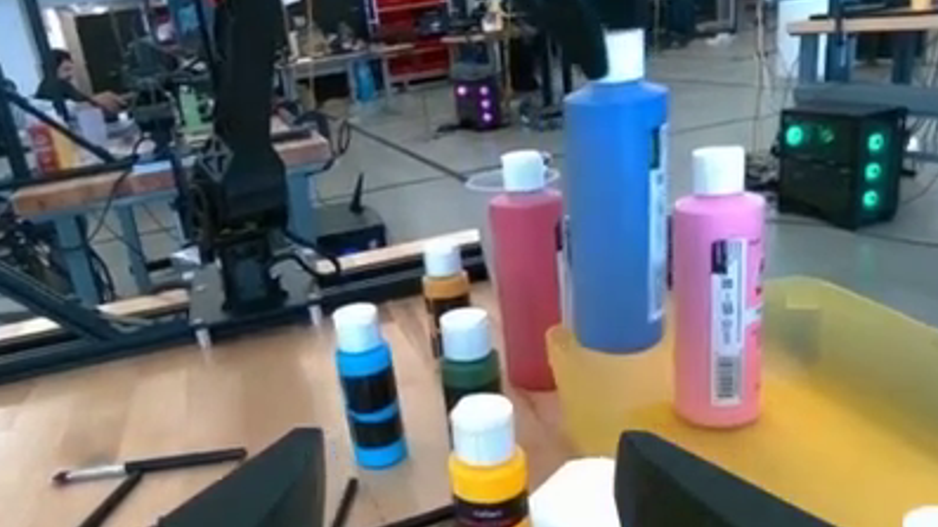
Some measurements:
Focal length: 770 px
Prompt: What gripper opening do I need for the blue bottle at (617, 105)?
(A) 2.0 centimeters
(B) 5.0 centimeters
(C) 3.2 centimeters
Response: B

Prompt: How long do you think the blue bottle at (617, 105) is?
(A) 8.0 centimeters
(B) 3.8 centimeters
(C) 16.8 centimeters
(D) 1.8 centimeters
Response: C

